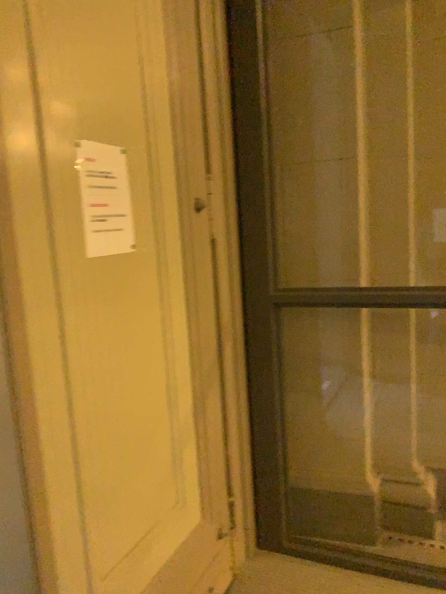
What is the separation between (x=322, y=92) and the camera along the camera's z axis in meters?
2.04

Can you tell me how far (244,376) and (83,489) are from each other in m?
0.95

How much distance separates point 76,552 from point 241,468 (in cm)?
103

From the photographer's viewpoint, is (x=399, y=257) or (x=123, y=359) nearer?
(x=123, y=359)

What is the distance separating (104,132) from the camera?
1.38m

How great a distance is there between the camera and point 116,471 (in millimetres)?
1412

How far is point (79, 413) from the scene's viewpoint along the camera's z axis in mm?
1273

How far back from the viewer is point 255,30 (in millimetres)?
1909

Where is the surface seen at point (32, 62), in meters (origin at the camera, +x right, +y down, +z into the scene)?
(-0.43, -0.51, 1.11)

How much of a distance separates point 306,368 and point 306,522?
2.38 feet

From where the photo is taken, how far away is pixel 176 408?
67.9 inches

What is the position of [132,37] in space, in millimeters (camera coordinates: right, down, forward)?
(-268, -759, 1475)

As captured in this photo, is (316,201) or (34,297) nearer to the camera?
(34,297)

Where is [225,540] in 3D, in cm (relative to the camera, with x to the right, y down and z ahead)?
(1, 104, 204)

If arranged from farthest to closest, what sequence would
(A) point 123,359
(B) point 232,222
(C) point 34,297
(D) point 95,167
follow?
1. (B) point 232,222
2. (A) point 123,359
3. (D) point 95,167
4. (C) point 34,297

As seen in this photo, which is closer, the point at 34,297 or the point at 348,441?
the point at 34,297

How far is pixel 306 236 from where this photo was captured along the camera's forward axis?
2.15 m

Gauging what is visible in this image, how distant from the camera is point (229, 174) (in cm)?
200

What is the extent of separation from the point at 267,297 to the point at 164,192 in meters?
0.70

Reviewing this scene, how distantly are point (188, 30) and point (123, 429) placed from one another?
140 centimetres

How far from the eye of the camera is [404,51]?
7.19ft

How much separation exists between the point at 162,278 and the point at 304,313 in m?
0.81

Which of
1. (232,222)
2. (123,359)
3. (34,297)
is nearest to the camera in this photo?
(34,297)
